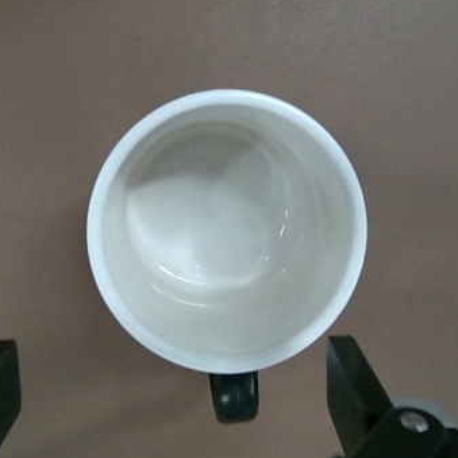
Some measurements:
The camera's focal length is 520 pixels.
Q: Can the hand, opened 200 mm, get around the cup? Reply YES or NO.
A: YES
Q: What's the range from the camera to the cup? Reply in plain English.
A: From the viewpoint of this photo, the cup is 247 mm away.
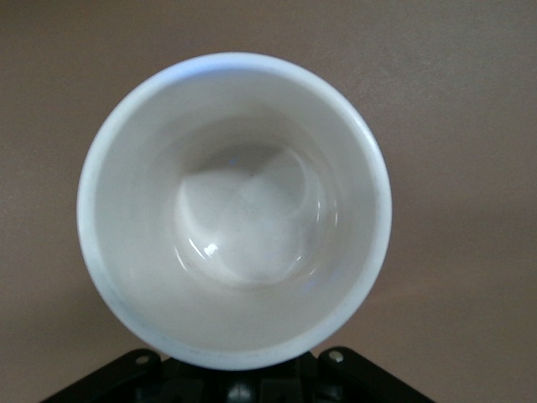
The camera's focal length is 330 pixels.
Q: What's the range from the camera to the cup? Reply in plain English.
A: From the viewpoint of this photo, the cup is 169 mm away.
